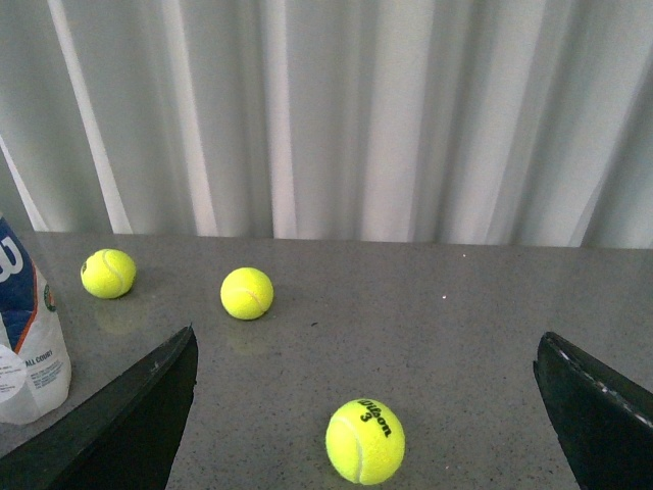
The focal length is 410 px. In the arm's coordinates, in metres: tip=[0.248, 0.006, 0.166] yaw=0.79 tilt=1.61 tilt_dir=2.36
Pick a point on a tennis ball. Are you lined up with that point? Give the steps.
Tennis ball: at (365, 441)
Spot straight below the gripper: below the picture
Gap right in the picture: about 0.018 m
Gap up in the picture: about 0.132 m
Picture right, in the arm's axes = (cos(yaw), sin(yaw)) = (cos(0.79), sin(0.79)) = (0.704, 0.710)
Picture up, in the arm's axes = (-sin(yaw), cos(yaw)) = (-0.710, 0.704)
Move = gap right * picture right + gap up * picture up = 0.018 * (0.704, 0.710) + 0.132 * (-0.710, 0.704) = (-0.081, 0.106) m
New position = tip + move = (0.248, 0.006) + (-0.081, 0.106) = (0.167, 0.112) m
Length of the move = sqrt((-0.081)^2 + 0.106^2) = 0.133 m
Lined up (within 0.02 m)? 0.133 >= 0.02, so no
